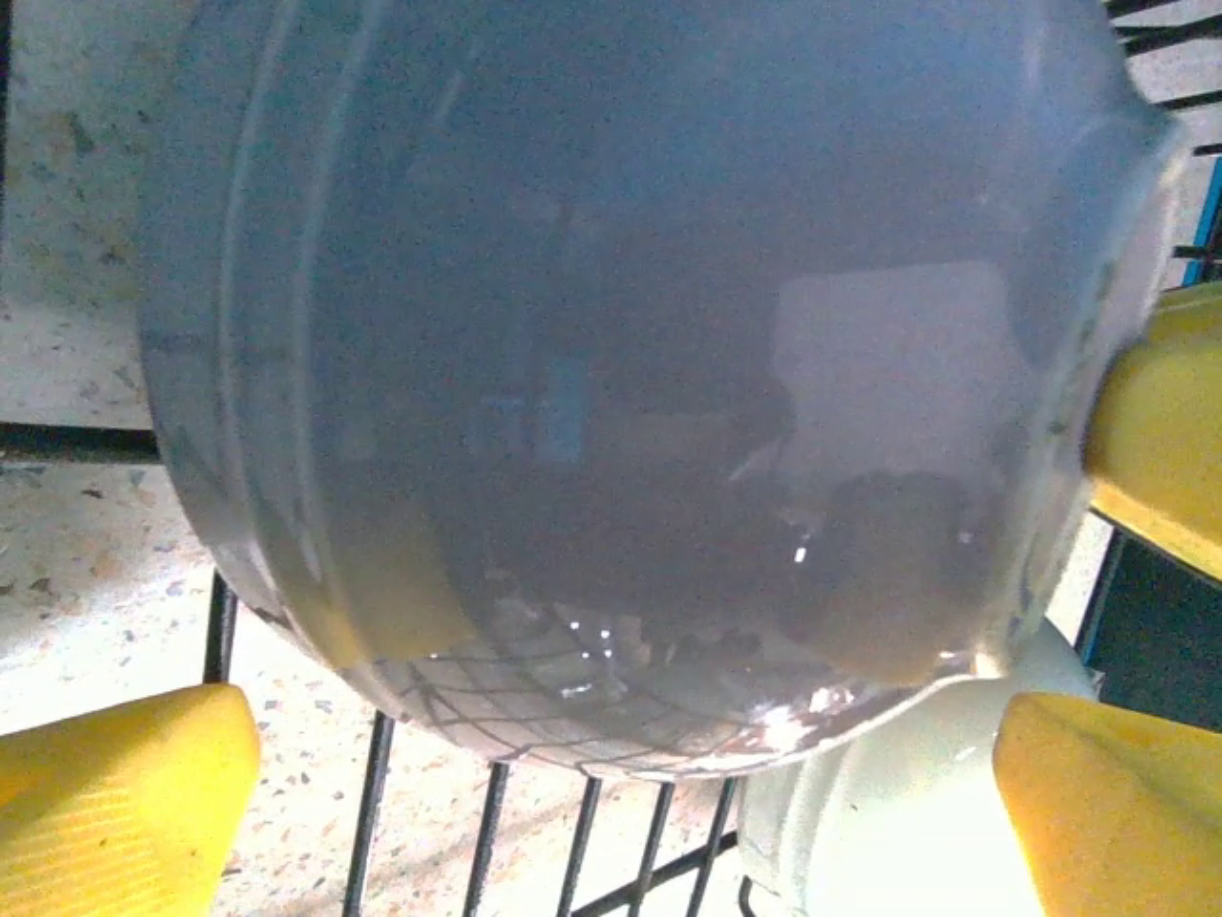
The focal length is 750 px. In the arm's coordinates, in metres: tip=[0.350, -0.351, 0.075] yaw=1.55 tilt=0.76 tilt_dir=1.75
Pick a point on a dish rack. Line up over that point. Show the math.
Dish rack: pixel (23, 440)
Where the gripper would land: (395, 563)
Gap right in the picture: about -0.048 m
Gap up in the picture: about 0.034 m
Picture right, in the arm's axes = (cos(yaw), sin(yaw)) = (cos(1.55), sin(1.55)) = (0.021, 1.000)
Picture up, in the arm's axes = (-sin(yaw), cos(yaw)) = (-1.000, 0.021)
Move = gap right * picture right + gap up * picture up = -0.048 * (0.021, 1.000) + 0.034 * (-1.000, 0.021) = (-0.035, -0.047) m
Target = tip + move = (0.350, -0.351) + (-0.035, -0.047) = (0.315, -0.398) m
Distance to move = sqrt((-0.035)^2 + (-0.047)^2) = 0.059 m
Lined up before the move (within 0.02 m)? 0.059 >= 0.02, so no
